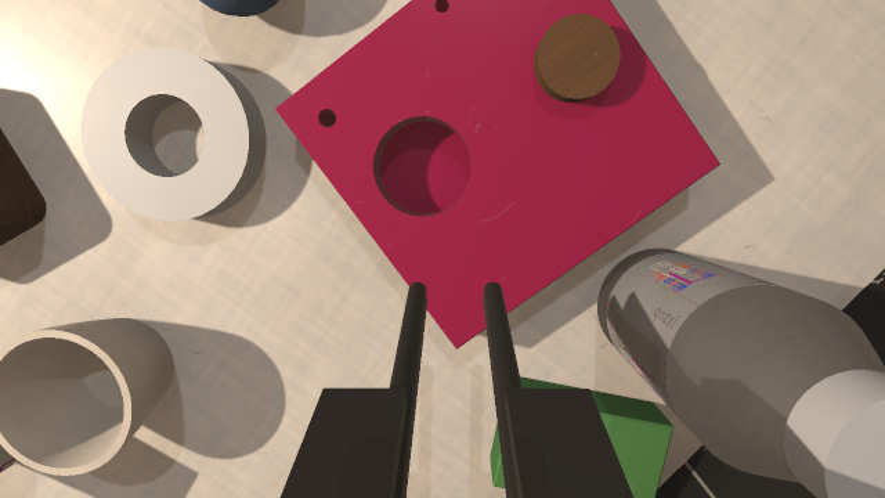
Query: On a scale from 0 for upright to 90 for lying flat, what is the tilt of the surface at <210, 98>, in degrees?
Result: 90°.
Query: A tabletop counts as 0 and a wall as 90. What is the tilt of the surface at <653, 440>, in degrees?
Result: 0°.
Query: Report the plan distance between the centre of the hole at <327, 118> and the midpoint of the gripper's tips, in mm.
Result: 74 millimeters.
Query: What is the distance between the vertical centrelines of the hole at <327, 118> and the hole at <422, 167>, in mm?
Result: 40 millimeters.
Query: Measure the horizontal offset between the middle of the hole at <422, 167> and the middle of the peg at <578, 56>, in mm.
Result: 66 millimeters.
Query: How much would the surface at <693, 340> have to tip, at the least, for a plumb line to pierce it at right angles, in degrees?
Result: 88°.
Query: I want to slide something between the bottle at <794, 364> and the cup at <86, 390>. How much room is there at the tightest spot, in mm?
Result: 184 millimeters.
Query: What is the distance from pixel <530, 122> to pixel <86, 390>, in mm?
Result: 226 millimeters.
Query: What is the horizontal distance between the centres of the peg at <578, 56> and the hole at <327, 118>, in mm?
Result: 92 millimeters.
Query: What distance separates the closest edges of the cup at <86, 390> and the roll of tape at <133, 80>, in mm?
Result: 47 millimeters.
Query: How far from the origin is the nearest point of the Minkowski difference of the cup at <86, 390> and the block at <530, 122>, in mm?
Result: 103 millimeters.
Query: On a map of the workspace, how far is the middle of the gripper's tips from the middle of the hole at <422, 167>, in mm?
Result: 40 millimeters.
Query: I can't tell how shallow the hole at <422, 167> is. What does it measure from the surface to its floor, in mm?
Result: 17 millimeters.
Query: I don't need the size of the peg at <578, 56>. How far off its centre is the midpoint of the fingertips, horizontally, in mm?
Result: 86 millimeters.
